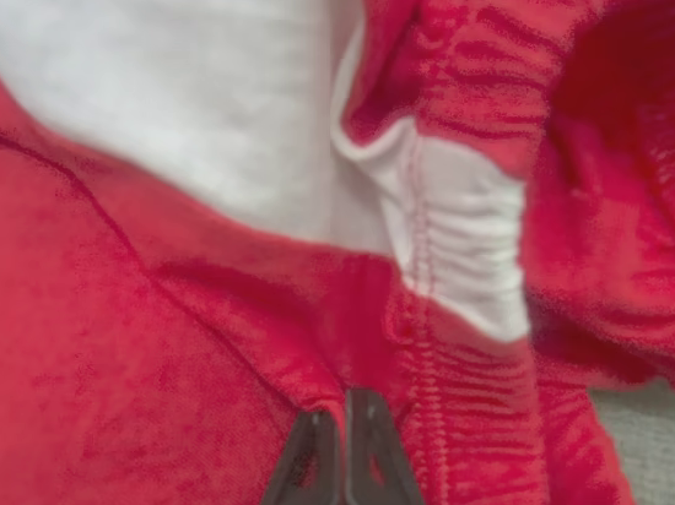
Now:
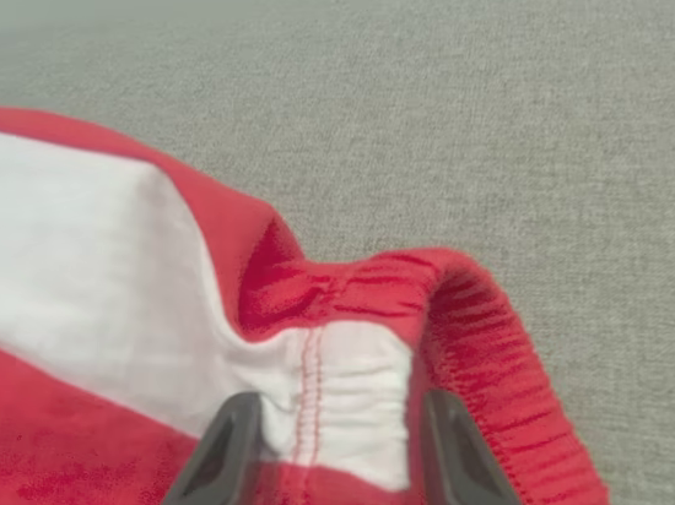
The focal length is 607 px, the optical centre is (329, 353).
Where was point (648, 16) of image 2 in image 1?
out of view
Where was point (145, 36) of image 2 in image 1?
out of view
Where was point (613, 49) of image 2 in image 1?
out of view
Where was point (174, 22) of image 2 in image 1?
out of view
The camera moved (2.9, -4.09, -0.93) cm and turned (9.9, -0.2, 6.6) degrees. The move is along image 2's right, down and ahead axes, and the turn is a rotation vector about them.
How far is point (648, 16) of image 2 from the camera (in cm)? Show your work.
In image 1: out of view, so can't triangulate
Depth: about 22.6 cm
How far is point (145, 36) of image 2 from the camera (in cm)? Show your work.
In image 1: out of view, so can't triangulate
Depth: about 31.7 cm
